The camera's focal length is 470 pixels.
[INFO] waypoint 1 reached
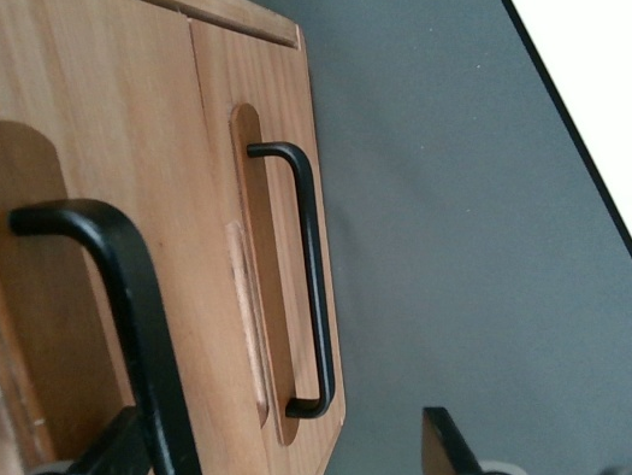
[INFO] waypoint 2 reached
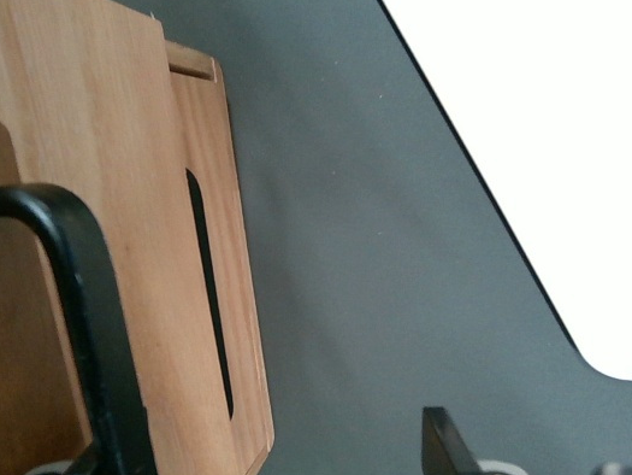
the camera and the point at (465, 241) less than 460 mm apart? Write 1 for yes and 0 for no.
1
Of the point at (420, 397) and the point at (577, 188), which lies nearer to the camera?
the point at (577, 188)
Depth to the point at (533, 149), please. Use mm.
322 mm
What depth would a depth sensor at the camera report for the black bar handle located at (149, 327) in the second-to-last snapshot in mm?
114 mm
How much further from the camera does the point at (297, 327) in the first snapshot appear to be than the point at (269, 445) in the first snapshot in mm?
43 mm
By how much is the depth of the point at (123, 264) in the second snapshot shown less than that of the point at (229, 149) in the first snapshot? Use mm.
63 mm
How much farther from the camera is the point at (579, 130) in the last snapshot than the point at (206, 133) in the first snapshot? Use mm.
94 mm
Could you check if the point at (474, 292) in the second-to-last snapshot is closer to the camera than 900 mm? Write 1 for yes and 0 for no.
1
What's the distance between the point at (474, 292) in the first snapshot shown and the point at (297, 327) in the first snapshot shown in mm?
152 mm
